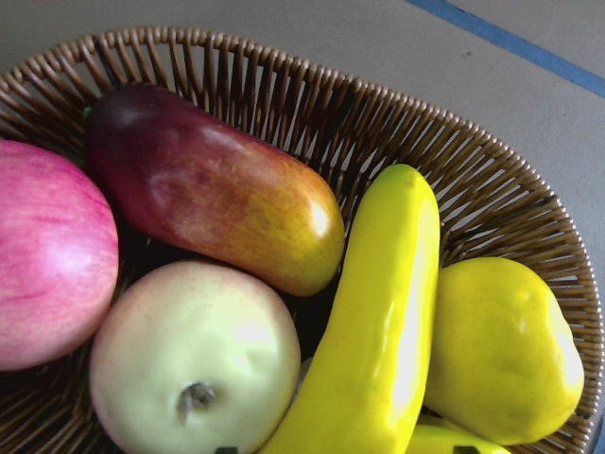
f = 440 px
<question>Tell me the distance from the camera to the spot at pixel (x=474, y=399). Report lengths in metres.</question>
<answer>0.168 metres.</answer>
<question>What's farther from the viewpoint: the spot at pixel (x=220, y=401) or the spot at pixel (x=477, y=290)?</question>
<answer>The spot at pixel (x=477, y=290).</answer>
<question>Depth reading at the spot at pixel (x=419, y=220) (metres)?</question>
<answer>0.175 metres.</answer>
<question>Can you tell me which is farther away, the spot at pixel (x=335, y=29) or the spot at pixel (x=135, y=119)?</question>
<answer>The spot at pixel (x=335, y=29).</answer>
